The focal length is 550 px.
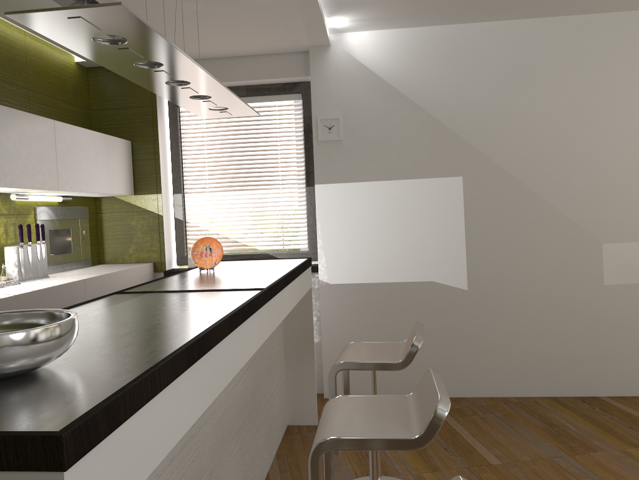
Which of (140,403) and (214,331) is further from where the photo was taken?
(214,331)

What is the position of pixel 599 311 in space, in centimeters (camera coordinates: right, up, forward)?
(204, -52, 403)

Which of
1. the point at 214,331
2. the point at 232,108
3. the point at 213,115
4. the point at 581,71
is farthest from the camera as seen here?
the point at 581,71

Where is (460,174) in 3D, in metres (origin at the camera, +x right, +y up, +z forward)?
(1.04, 0.48, 4.08)

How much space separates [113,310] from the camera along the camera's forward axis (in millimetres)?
1871

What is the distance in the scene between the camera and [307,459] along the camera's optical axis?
3.23 meters

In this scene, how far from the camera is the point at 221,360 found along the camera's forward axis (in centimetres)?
158

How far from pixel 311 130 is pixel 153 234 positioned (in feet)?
5.00

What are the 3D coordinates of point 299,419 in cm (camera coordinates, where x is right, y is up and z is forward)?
(-14, -121, 375)

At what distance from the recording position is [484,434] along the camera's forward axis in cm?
348

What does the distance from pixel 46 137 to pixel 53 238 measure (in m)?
0.87

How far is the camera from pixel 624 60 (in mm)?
3915

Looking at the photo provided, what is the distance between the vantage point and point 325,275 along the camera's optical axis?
4221mm

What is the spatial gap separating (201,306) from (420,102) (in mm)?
2768

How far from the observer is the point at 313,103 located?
4.16 meters

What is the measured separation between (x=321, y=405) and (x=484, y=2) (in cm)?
302

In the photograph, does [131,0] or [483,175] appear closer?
[131,0]

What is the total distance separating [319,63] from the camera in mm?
4139

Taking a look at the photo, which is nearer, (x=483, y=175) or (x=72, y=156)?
(x=72, y=156)

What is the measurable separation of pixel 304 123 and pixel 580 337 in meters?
2.64

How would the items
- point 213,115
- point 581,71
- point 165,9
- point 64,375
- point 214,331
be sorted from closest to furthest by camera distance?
point 64,375 < point 214,331 < point 213,115 < point 165,9 < point 581,71

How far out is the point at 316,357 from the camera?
438cm

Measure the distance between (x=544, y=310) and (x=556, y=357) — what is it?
355 mm
